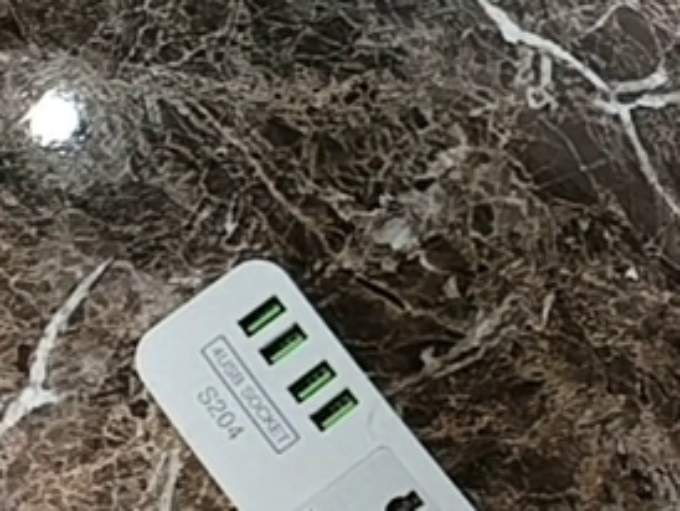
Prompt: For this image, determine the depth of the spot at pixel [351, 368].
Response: approximately 224 mm

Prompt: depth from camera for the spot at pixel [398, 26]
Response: approximately 281 mm

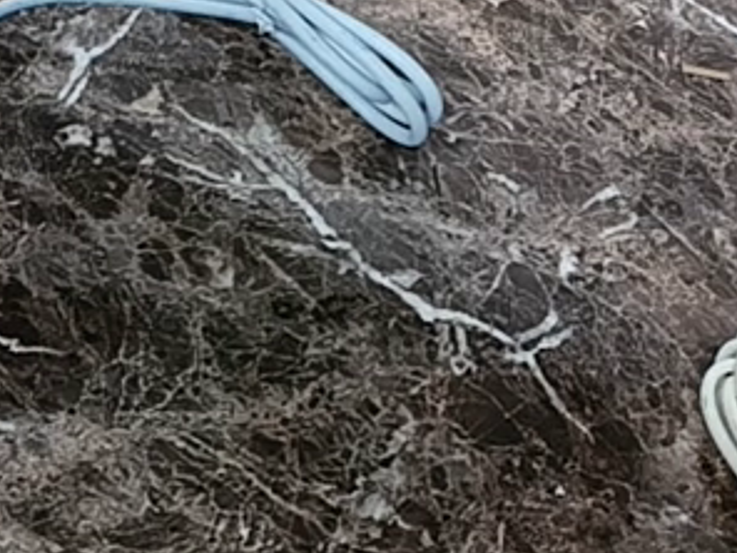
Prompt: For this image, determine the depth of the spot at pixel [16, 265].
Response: approximately 331 mm

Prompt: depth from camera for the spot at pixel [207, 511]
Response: approximately 311 mm

